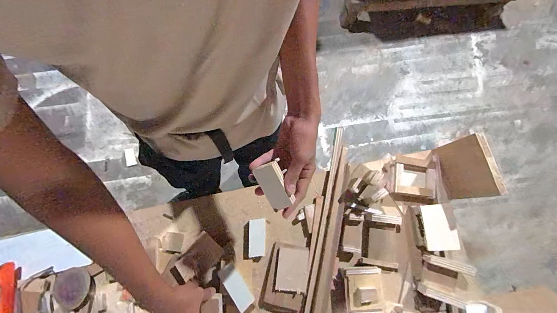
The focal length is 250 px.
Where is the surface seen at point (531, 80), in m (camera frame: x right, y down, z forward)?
(1.578, -0.474, 1.553)

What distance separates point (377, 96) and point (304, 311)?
1365 mm

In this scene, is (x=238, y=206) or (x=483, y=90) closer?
(x=238, y=206)

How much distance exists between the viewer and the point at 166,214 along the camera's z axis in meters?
0.605

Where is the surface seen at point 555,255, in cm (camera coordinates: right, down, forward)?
(139.7, 49.9, 125.1)

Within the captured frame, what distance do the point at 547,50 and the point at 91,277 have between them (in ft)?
8.593

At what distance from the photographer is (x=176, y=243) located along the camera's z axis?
0.576m

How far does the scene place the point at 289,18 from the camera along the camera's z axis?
11.08 inches

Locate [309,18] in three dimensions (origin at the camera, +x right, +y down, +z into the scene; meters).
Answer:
(0.046, -0.203, 0.365)

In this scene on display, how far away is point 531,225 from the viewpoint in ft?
4.326

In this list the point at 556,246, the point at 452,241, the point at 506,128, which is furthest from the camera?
the point at 506,128

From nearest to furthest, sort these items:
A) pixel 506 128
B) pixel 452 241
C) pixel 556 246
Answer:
pixel 452 241
pixel 556 246
pixel 506 128

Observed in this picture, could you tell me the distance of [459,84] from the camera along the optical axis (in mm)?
1595

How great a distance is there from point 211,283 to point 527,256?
1681 millimetres

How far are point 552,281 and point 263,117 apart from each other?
1744mm

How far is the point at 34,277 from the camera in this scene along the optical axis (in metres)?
0.556

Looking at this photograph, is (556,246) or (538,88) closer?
(556,246)

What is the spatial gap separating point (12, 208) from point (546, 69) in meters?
3.289

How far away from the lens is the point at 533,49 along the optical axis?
1640 millimetres

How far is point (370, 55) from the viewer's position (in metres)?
1.665

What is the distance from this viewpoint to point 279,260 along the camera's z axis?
57.1 cm

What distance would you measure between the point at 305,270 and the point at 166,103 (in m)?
0.453

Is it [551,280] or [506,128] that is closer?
[551,280]
